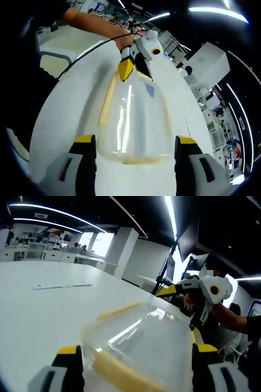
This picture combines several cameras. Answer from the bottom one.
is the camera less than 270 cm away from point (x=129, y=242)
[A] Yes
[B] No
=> B
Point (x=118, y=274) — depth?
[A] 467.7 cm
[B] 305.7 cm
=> A
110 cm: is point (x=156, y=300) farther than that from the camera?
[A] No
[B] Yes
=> A
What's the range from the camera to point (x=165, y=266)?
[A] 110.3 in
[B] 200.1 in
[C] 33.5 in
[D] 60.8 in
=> C
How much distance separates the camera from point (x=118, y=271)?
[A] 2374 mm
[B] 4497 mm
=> B
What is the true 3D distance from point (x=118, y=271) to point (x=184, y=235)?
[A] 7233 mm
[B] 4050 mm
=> B
